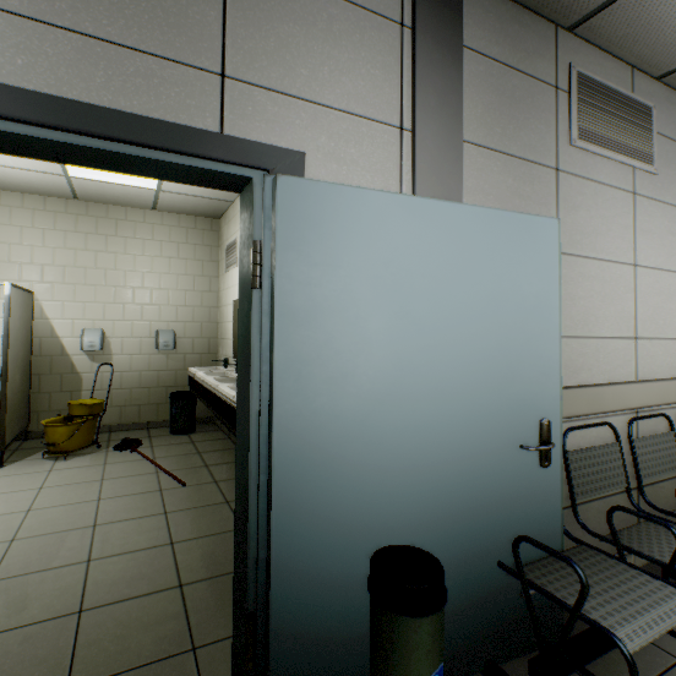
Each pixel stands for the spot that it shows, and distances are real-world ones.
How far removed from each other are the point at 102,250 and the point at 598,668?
252 inches

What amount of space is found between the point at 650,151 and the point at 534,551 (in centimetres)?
274

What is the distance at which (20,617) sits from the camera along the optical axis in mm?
1995

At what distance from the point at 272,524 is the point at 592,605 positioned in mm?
1244

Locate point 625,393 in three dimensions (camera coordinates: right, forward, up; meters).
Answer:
(1.79, 2.58, -0.34)

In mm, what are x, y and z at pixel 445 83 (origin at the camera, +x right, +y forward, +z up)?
(510, 1851, 1223)

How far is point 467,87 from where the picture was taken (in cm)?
196

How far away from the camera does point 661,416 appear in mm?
2884

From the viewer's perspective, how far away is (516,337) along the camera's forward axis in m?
1.86

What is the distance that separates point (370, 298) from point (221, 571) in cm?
202

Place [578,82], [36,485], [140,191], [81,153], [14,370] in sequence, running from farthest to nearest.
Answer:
[140,191] → [14,370] → [36,485] → [578,82] → [81,153]

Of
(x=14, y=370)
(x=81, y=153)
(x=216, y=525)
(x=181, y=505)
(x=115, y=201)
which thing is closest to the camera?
(x=81, y=153)

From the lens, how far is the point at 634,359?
272cm

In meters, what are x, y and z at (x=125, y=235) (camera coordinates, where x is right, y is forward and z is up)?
(-3.16, 5.57, 1.52)

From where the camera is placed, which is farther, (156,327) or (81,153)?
(156,327)

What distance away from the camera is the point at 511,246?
1.84m

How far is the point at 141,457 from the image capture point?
14.8 ft

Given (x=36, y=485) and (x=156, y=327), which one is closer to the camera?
(x=36, y=485)

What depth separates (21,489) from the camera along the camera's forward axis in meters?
3.53

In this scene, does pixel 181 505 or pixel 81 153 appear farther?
pixel 181 505

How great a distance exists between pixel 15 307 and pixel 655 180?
610 cm

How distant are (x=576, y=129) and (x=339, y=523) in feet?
8.39

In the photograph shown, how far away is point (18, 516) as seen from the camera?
3.03 meters
